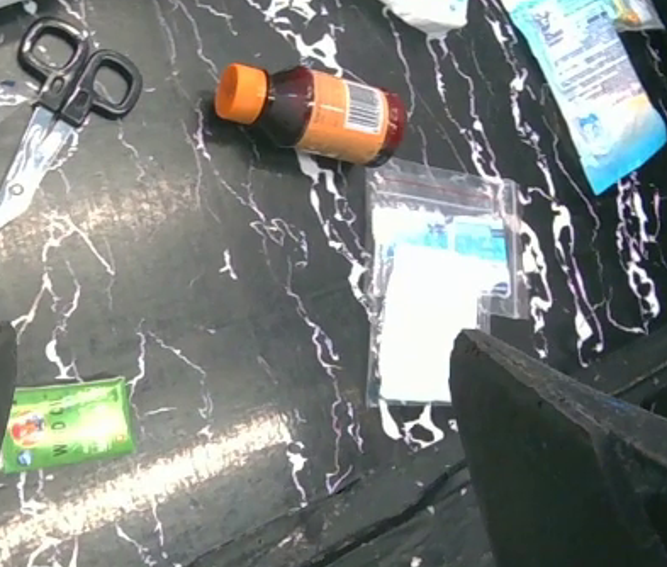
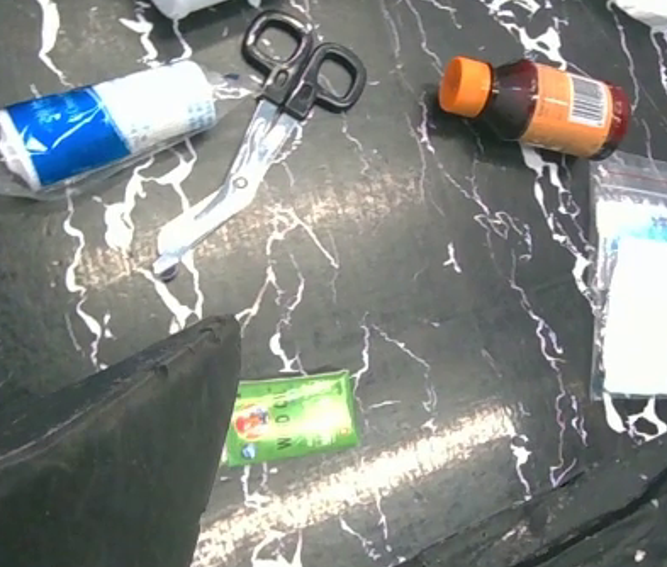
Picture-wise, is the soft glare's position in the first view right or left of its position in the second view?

Left.

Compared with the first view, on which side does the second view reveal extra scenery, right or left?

Left.

